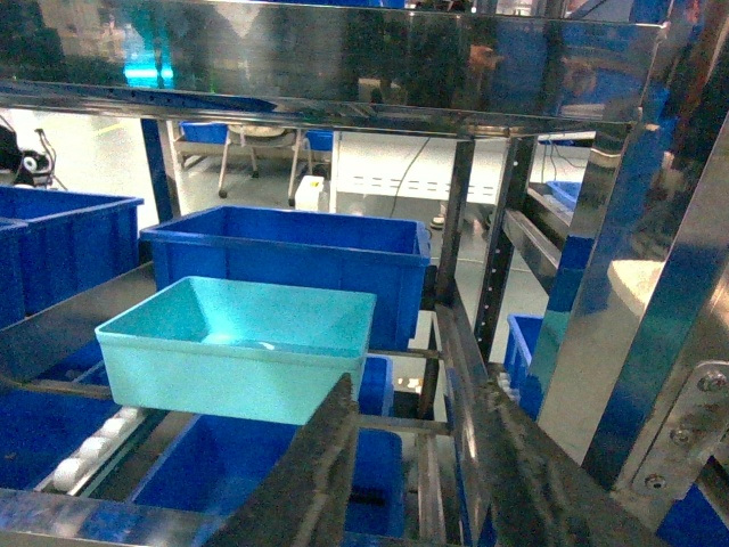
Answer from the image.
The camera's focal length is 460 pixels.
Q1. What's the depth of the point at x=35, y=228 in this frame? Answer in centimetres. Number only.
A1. 75.4

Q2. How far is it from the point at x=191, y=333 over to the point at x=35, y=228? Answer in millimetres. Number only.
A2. 317

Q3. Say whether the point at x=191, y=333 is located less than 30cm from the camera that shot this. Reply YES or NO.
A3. NO

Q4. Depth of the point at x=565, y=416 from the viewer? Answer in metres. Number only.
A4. 0.269

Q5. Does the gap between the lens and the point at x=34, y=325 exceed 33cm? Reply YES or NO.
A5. YES

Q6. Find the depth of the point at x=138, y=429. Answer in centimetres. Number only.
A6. 55.4

